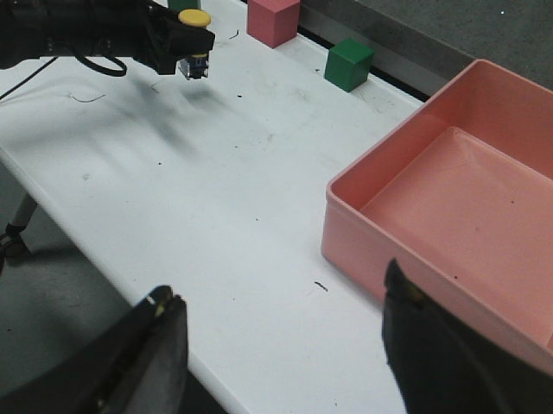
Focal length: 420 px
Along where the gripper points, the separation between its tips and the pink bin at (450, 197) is 14.8 inches.
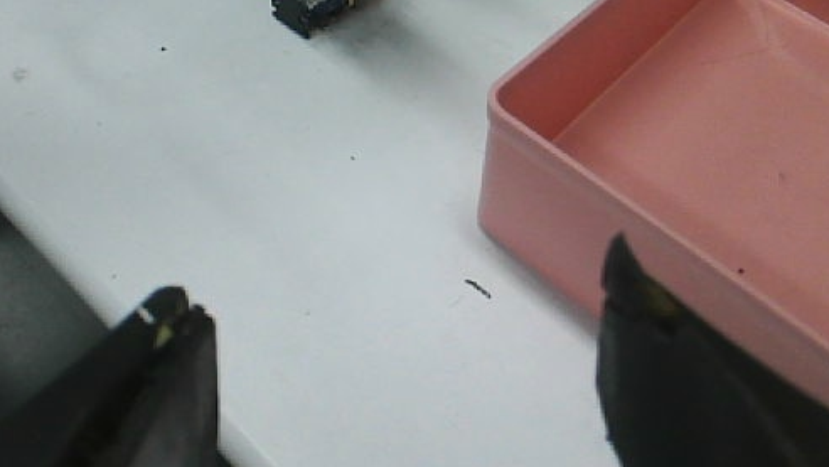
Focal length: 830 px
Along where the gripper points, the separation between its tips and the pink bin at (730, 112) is 14.8 inches.
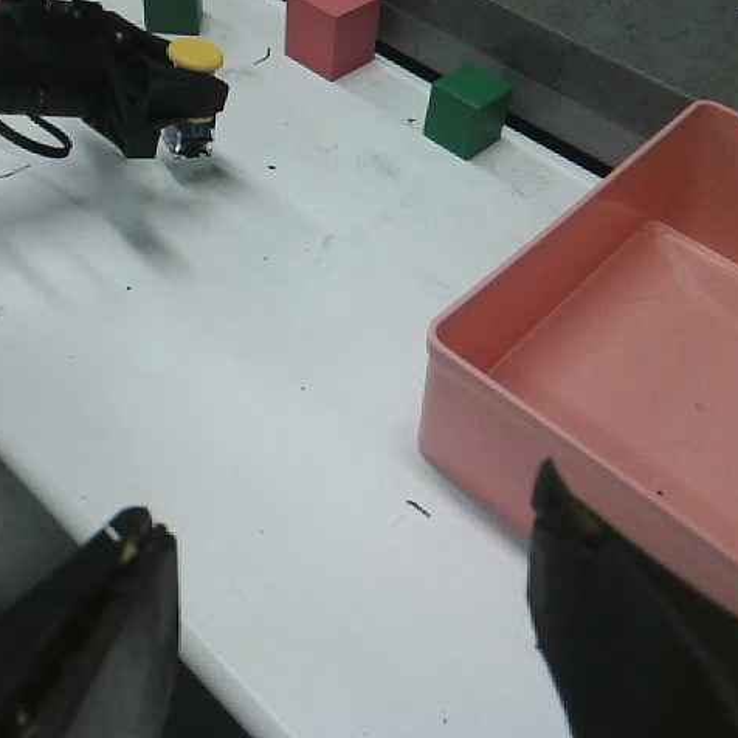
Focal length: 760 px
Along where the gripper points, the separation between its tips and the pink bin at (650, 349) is 14.8 inches.
